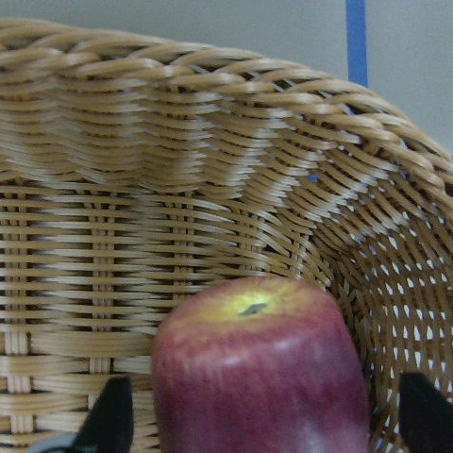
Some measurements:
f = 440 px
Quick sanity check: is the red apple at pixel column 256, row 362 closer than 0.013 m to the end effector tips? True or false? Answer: false
